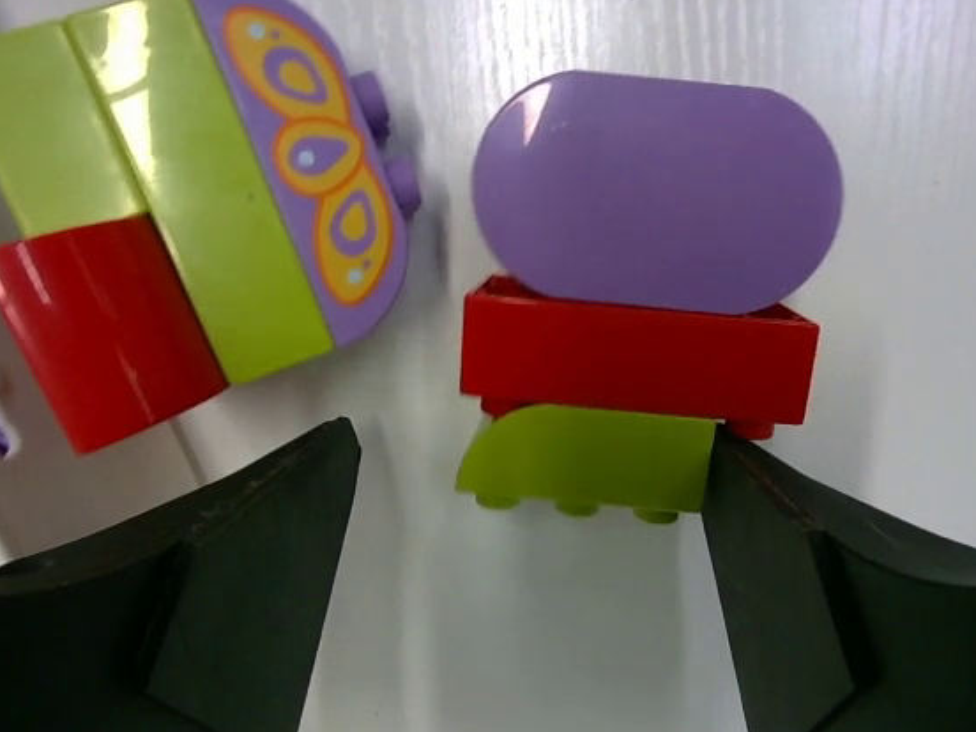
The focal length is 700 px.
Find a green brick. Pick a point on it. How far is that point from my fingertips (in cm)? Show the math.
Where the fingertips would meet: at (523, 441), depth ≈ 14.9 cm
Green brick: at (145, 48), depth ≈ 11.0 cm
Forward = object depth - fingertip depth = 11.0 - 14.9 = -3.9 cm
Right of the fingertips ≈ -5.9 cm
Down from the fingertips ≈ -6.8 cm
Distance = sqrt(forward^2 + right^2 + down^2) = sqrt((-3.9)^2 + (-5.9)^2 + (-6.8)^2) = 9.8 cm
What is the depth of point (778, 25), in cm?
13.8
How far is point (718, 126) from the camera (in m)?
0.114
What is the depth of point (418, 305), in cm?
15.5
